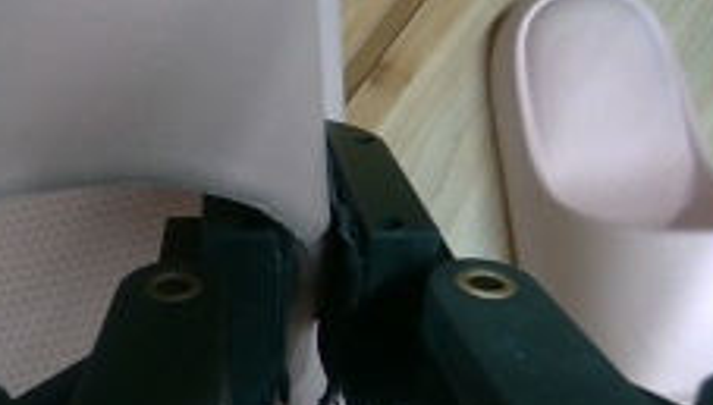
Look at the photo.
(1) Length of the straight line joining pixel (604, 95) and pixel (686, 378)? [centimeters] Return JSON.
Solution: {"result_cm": 13.5}
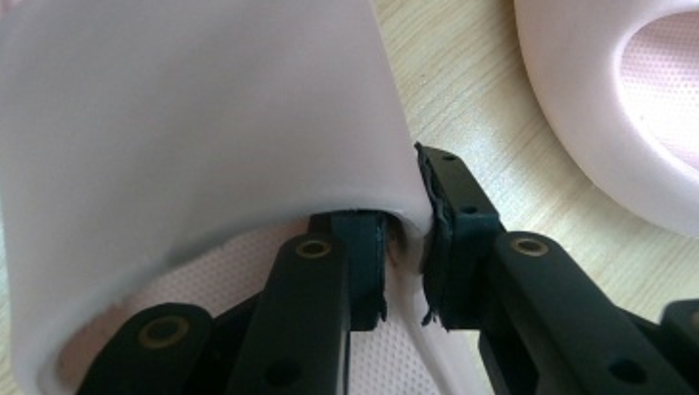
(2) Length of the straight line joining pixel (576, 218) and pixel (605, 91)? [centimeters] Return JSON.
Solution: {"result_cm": 5.3}
